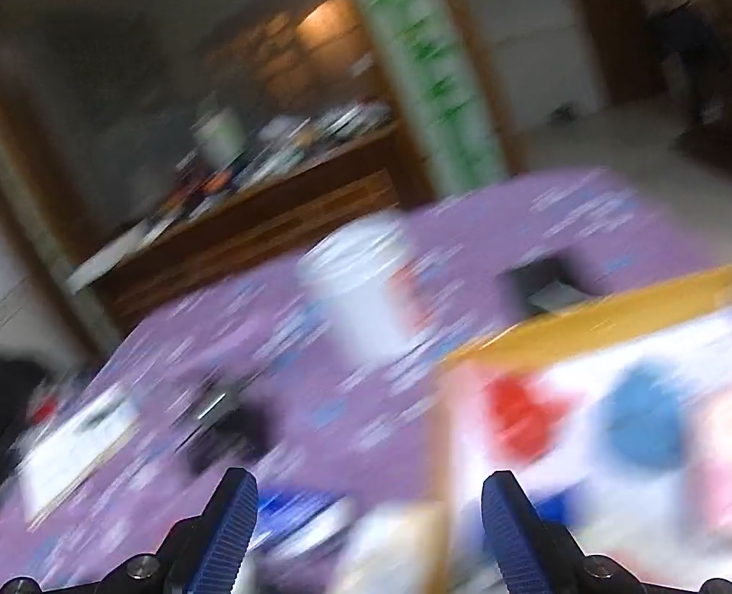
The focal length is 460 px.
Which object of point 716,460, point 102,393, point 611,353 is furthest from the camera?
point 102,393

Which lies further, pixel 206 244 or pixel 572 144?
pixel 572 144

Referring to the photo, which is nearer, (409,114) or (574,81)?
(409,114)

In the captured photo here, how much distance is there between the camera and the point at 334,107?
1259mm

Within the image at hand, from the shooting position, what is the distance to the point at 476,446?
0.814 ft

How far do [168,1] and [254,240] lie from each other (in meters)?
0.852

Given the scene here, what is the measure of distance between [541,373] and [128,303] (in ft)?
4.815

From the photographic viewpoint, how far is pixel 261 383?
0.450 meters

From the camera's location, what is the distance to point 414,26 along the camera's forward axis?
1139mm

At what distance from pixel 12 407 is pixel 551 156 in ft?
11.811

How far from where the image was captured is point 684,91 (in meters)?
2.271

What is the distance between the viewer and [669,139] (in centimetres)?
269.8

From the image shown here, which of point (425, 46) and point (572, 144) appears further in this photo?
point (572, 144)

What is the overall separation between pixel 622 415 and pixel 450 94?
48.37 inches

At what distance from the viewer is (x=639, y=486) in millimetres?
193

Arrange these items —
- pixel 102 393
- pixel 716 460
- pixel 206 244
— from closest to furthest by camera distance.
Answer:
1. pixel 716 460
2. pixel 102 393
3. pixel 206 244

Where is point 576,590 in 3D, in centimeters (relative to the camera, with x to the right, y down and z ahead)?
(3.6, 4.8, 5.8)

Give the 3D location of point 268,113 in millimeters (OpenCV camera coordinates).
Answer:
(-290, -564, 1280)

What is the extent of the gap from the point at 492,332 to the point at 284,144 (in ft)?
3.438

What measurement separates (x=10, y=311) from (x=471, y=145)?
1.861 m

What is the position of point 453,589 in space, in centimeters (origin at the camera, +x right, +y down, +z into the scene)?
(4.0, 13.0, 17.1)

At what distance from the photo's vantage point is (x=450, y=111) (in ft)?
4.116

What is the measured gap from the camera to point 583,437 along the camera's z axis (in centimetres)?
23.8
